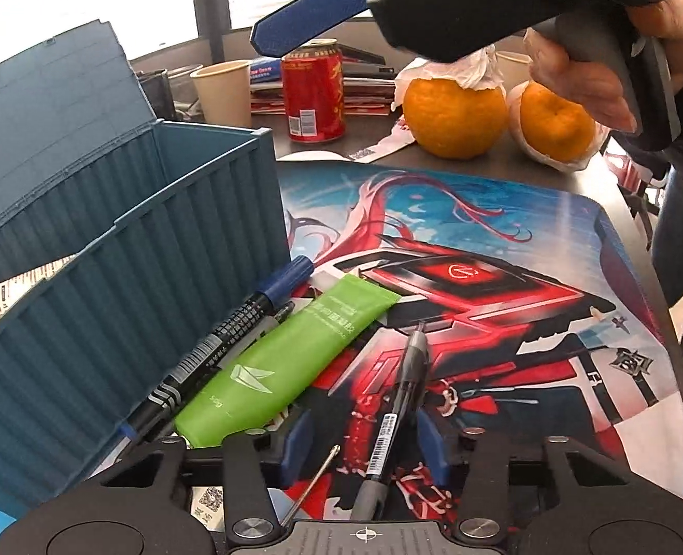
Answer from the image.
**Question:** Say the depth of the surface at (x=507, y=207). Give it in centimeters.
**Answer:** 29.6 centimeters.

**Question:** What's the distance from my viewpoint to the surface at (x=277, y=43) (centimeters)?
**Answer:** 12.8 centimeters.

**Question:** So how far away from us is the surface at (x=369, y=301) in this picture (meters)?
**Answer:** 0.209 meters.

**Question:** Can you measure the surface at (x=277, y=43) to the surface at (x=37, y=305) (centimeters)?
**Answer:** 13.0 centimeters.

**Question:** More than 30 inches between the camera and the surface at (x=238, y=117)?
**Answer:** Nope.

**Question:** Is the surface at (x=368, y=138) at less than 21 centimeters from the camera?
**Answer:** Nope.

